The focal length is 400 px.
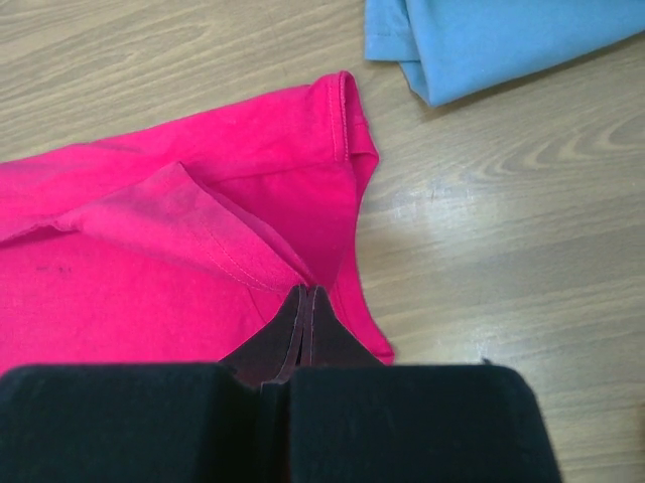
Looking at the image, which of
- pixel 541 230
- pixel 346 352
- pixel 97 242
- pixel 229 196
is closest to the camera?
pixel 346 352

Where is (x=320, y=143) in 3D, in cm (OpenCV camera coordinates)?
(-0.3, -7.0, 27.5)

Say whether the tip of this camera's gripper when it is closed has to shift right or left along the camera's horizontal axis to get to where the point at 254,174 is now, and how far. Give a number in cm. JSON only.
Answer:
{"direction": "left", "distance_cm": 4.5}

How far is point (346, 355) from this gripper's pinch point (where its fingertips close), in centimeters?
6.7

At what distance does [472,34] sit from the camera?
236 mm

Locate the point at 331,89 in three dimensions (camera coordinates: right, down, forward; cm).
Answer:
(0.4, -10.7, 27.2)

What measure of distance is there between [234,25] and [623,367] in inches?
14.24

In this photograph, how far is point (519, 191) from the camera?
26.2cm

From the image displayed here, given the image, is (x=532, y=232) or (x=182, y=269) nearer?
(x=532, y=232)

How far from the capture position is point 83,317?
12.65 inches

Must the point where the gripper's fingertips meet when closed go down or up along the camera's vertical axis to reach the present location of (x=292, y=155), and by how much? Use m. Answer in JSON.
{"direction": "up", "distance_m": 0.082}

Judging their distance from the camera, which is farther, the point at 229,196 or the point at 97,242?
the point at 97,242

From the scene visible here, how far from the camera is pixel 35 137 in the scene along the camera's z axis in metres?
0.33

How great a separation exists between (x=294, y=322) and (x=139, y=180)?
0.799 feet

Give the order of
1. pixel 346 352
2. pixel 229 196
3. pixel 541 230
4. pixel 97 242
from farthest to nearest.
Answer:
1. pixel 97 242
2. pixel 229 196
3. pixel 541 230
4. pixel 346 352

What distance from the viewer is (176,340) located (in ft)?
1.01

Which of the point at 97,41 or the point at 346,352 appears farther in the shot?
the point at 97,41

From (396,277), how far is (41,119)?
32.1 centimetres

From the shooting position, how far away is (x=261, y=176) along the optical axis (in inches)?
11.36

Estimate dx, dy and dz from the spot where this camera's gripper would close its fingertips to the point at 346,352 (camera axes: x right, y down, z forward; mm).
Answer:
(11, 4, -64)

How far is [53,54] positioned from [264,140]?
208mm

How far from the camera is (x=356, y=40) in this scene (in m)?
0.28

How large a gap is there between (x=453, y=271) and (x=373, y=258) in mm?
55

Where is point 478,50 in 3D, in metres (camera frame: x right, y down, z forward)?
(0.092, -0.116, 0.235)

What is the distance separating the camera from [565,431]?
0.26 m

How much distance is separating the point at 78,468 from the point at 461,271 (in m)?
0.27

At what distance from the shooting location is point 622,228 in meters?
0.25
